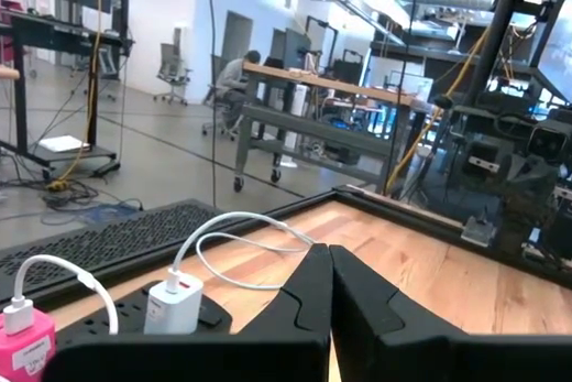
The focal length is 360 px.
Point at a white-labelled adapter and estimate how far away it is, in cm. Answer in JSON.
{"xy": [173, 307], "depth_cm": 26.2}
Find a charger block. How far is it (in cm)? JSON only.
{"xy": [13, 356], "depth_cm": 20.2}
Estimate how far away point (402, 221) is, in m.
0.720
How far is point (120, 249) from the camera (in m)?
0.721
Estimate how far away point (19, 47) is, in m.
2.195
